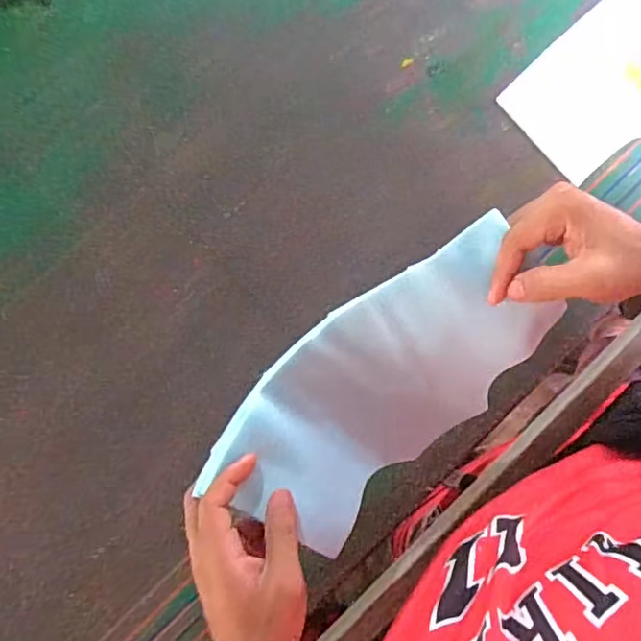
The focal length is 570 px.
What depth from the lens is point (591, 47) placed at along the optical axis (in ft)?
1.745

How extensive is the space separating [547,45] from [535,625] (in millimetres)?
528

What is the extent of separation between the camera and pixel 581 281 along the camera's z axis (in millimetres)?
345

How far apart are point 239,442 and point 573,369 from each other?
350 mm

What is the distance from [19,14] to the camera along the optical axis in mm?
576

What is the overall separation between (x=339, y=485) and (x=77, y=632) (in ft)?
1.849

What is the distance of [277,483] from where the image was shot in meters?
0.460

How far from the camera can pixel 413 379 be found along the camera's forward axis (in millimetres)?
479

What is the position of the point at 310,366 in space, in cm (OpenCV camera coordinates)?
(-0.1, 3.6, 46.6)

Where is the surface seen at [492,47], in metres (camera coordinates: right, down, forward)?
(0.180, -0.279, 0.545)

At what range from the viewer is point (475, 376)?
18.45 inches

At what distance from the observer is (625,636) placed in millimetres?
213

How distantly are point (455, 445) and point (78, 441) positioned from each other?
0.490m

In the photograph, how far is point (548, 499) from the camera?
40.9 cm

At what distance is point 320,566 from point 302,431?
190 millimetres

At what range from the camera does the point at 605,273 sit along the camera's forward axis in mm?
342

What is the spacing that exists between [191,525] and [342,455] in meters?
0.121

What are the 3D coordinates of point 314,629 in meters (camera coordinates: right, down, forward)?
(0.003, 0.295, 0.569)
